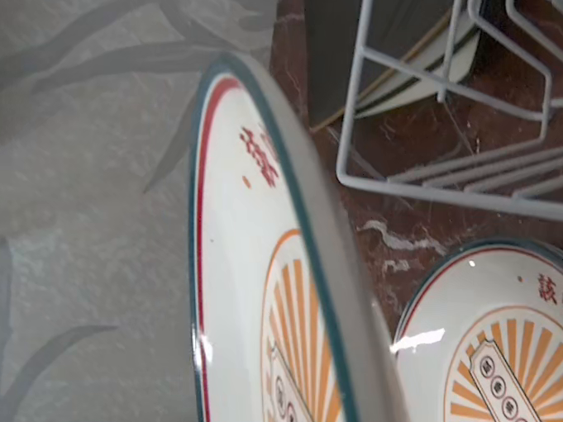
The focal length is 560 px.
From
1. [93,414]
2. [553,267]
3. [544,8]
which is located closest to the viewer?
[553,267]

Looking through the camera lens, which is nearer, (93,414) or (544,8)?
(544,8)

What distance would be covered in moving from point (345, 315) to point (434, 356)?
307mm

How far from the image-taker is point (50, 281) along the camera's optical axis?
73.0 centimetres

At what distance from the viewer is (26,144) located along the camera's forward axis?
2.323 feet

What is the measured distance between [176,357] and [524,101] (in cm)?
59.6

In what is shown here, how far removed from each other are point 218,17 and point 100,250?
0.303 meters

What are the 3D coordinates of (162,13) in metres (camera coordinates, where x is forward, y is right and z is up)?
(0.744, -0.125, 0.210)

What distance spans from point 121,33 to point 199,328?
56.8 centimetres

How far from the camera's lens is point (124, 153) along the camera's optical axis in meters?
0.745

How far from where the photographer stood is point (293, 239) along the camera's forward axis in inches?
6.53

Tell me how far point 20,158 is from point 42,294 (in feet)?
0.469

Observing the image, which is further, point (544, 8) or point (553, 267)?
point (544, 8)

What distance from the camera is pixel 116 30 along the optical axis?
0.729 meters

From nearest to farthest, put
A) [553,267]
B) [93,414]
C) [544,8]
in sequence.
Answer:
[553,267]
[544,8]
[93,414]

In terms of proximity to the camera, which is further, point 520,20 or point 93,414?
point 93,414

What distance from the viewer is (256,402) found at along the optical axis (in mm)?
209

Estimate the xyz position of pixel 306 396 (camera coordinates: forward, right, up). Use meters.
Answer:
(0.164, 0.008, -0.052)

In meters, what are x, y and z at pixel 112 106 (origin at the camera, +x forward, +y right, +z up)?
(0.735, -0.181, 0.106)

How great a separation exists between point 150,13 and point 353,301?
2.359ft

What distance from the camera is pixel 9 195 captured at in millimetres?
707

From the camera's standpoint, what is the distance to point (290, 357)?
0.177 metres

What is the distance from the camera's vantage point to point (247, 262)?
7.76 inches
